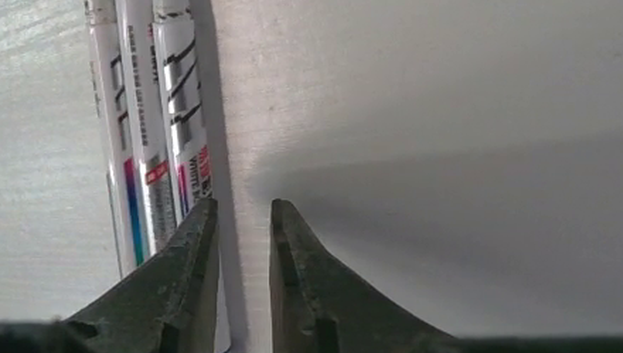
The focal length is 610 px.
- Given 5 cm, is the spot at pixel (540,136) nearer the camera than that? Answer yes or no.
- No
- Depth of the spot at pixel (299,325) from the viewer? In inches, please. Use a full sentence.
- The z-distance from the camera to the spot at pixel (299,325) is 3.3 in.
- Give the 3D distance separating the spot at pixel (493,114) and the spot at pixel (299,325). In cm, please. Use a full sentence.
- The spot at pixel (493,114) and the spot at pixel (299,325) sit about 6.6 cm from each other.
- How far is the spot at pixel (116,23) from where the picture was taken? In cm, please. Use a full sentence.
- The depth of the spot at pixel (116,23) is 14.5 cm.
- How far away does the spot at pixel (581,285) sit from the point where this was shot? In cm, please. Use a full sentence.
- The depth of the spot at pixel (581,285) is 13.3 cm.
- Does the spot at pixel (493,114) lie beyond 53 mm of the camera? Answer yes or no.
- Yes
